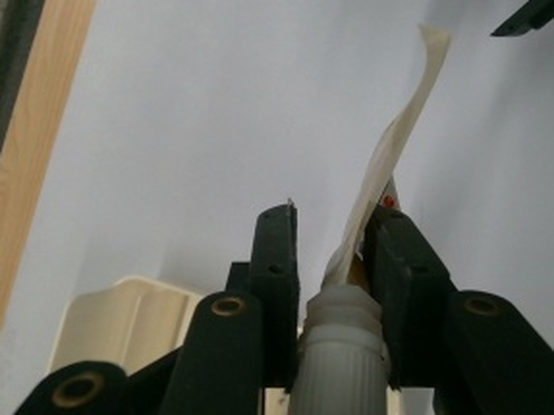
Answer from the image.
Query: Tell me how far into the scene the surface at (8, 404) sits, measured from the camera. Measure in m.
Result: 0.400 m
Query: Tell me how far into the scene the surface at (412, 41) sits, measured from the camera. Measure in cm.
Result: 32.9 cm
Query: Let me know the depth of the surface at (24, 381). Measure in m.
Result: 0.397 m
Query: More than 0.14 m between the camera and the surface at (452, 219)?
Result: Yes
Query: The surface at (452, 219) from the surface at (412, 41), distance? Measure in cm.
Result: 14.3 cm
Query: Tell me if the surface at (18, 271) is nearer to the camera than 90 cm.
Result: Yes
